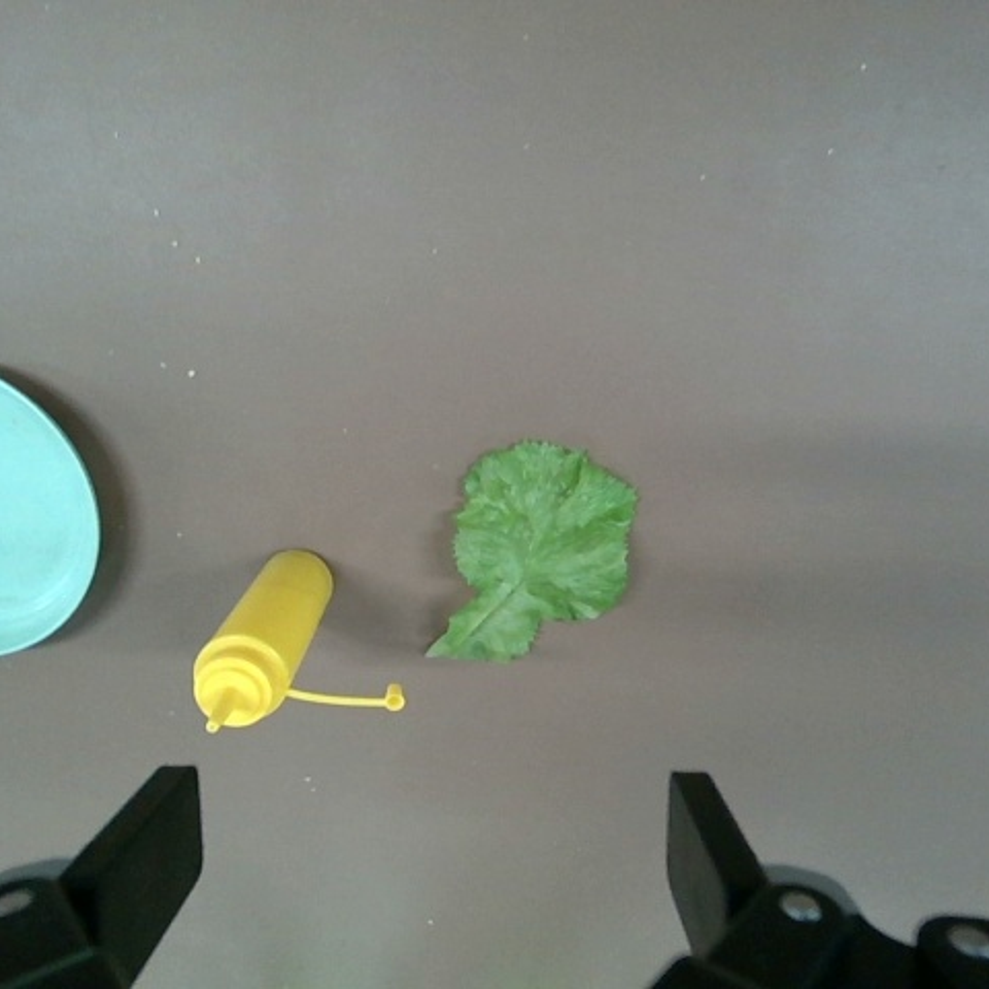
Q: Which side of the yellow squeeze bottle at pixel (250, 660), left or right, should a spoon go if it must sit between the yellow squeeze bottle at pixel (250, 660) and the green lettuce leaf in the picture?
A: right
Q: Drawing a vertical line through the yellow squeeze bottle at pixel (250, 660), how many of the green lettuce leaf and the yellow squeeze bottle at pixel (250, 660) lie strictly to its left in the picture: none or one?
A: none
